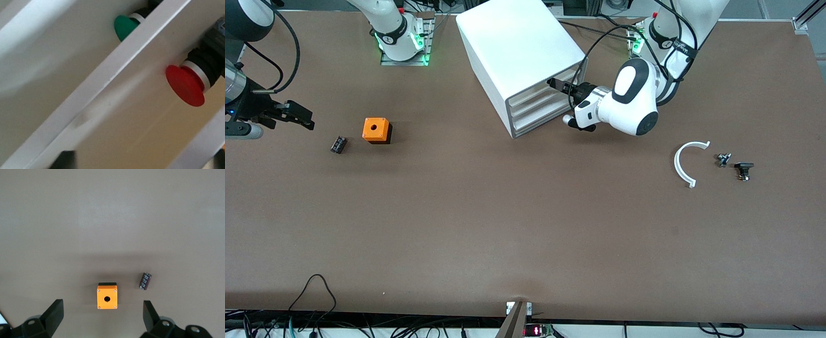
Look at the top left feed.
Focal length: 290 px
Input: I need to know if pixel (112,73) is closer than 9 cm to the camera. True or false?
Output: False.
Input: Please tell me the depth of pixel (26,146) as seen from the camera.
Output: Seen from the camera, pixel (26,146) lies at a depth of 17.4 cm.
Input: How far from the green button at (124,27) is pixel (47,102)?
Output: The real-world distance between pixel (47,102) and the green button at (124,27) is approximately 9.4 cm.
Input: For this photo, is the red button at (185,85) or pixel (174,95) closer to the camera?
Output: Between the red button at (185,85) and pixel (174,95), the one more in the foreground is the red button at (185,85).
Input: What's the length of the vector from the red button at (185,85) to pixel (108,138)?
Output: The straight-line distance between the red button at (185,85) and pixel (108,138) is 8.1 cm.
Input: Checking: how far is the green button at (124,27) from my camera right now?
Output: The range from the camera to the green button at (124,27) is 26.0 cm.
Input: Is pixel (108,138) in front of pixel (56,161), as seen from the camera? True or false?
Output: False.
